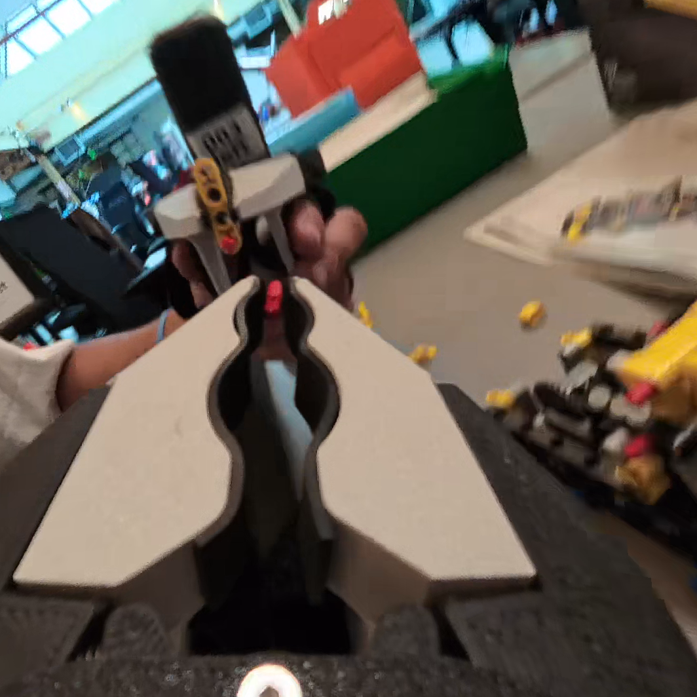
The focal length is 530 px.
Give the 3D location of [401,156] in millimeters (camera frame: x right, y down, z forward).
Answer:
(48, -198, 552)

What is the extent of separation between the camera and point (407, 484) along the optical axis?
0.078 meters

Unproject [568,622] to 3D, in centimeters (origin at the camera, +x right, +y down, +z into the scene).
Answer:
(2.4, 3.1, 6.4)

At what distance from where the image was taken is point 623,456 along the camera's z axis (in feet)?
0.594

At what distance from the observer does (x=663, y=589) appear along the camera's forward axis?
188mm

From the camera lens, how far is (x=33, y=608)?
0.188 feet

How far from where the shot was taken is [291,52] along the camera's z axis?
1.363 metres

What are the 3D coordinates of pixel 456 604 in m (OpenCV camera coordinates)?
(0.012, 0.030, 0.065)

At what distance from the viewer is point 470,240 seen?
19.03 inches

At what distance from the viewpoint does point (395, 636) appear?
60mm

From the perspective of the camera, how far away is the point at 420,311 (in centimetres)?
42.0

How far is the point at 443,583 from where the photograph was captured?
0.217 ft
